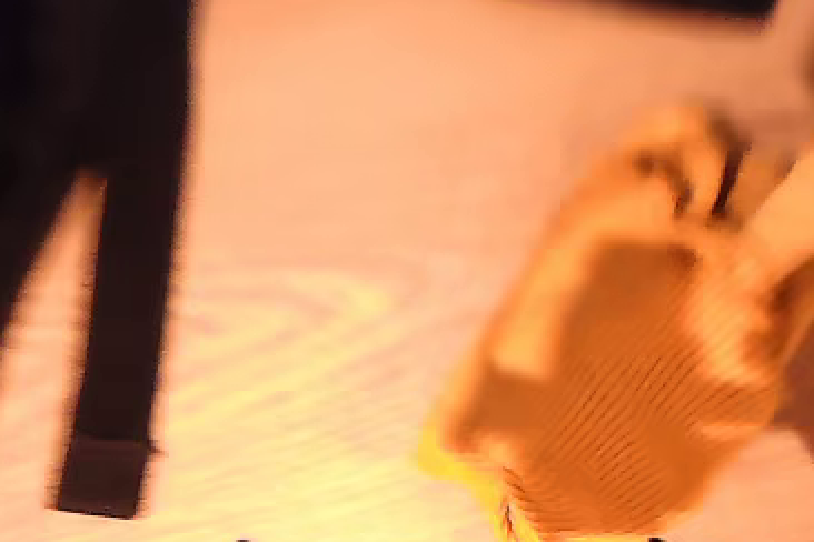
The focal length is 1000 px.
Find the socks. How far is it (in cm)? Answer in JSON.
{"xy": [663, 356], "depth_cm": 23.2}
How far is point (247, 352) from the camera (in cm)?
29.1
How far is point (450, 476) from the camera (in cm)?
25.5
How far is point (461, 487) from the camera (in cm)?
27.5
